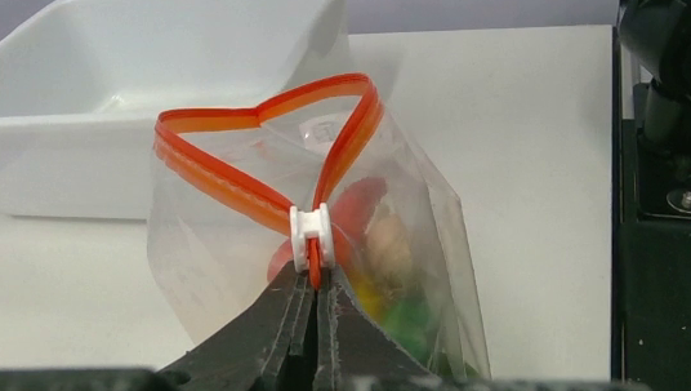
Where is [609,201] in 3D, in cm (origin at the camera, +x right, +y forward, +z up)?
(22.1, 47.1, -0.6)

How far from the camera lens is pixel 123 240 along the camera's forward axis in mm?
554

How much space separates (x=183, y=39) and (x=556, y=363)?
0.584 metres

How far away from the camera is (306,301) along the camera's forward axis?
116 mm

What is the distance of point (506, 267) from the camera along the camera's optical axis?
1.439 ft

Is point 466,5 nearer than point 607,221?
No

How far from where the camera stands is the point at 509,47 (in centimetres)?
70.2

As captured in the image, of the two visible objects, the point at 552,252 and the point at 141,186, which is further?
the point at 141,186

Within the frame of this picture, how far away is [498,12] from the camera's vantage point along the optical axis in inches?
31.04

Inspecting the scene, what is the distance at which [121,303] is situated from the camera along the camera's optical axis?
48.7 cm

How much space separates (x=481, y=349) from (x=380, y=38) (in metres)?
0.528

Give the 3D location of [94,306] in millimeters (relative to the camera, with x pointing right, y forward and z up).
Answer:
(-224, 492, -99)

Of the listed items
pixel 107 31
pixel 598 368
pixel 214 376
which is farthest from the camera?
pixel 107 31

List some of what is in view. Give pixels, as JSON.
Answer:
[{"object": "zipper", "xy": [221, 170]}]

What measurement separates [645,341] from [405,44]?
50.7 cm

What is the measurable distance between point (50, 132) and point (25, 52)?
0.862 feet

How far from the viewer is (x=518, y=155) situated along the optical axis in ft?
1.768

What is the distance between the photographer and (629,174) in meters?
0.485
